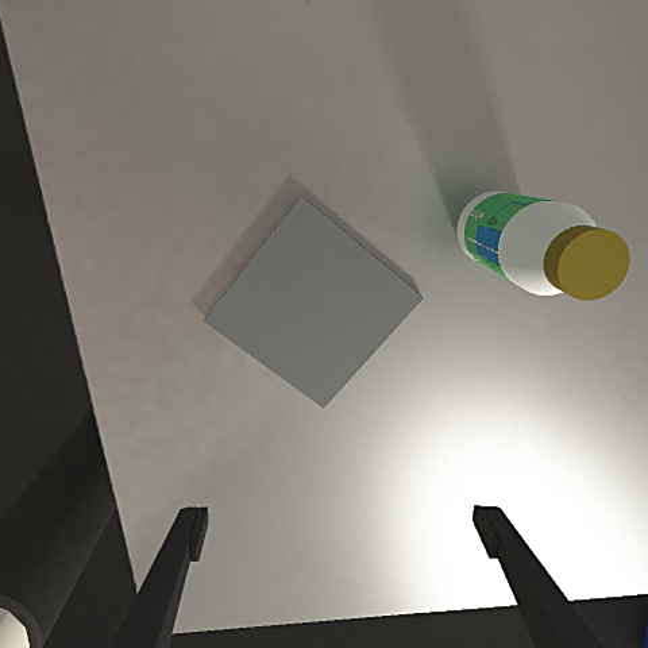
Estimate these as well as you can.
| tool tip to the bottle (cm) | 16 |
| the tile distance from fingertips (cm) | 20 |
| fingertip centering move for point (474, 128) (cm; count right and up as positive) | [9, 10] |
